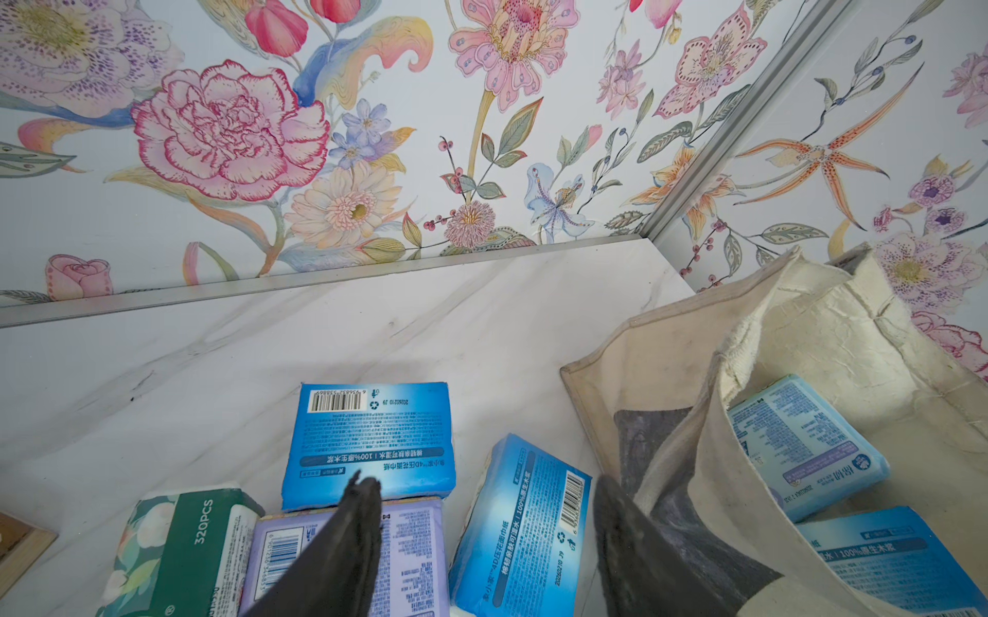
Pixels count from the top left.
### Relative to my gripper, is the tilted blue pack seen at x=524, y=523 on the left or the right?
Right

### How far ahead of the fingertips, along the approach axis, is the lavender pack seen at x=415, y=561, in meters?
About 0.088m

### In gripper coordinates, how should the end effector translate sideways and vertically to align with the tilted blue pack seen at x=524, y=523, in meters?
Right 0.029m and down 0.194m

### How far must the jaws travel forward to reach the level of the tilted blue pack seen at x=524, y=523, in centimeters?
About 11.5cm

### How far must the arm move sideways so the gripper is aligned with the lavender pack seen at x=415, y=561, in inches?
Left 2.2in

